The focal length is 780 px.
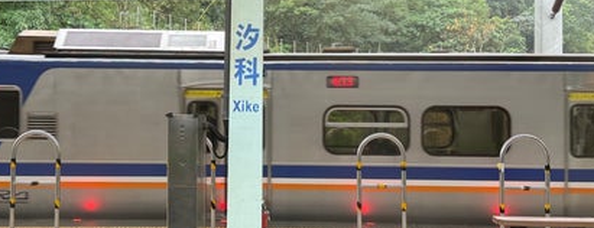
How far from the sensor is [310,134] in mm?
11481

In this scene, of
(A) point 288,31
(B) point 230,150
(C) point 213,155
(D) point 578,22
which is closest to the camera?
(B) point 230,150

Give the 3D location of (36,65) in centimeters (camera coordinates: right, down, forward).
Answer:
(-385, -72, 1136)

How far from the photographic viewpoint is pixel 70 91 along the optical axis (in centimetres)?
1140

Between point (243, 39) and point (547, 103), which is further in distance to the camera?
point (547, 103)

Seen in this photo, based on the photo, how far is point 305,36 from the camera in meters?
40.1

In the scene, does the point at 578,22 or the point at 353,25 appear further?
the point at 578,22

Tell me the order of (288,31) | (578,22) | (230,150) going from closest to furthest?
(230,150) → (288,31) → (578,22)

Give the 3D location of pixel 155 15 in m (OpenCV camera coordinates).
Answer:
(-6.95, -4.85, 37.95)

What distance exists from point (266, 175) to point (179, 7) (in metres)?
30.7

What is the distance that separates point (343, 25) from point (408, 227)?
95.8 ft

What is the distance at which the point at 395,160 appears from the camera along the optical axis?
11.5m

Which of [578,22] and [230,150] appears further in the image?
[578,22]

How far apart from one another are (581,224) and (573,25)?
136 ft

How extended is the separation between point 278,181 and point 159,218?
73.2 inches

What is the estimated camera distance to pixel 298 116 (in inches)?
452

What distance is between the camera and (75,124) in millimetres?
11407

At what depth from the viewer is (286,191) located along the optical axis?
1145 centimetres

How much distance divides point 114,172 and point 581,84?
6.96 m

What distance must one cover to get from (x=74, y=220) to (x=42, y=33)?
292cm

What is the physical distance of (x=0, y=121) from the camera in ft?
37.3

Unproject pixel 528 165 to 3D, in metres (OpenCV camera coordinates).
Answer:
(3.35, 0.75, 11.55)

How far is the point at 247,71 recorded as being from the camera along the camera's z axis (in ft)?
24.7
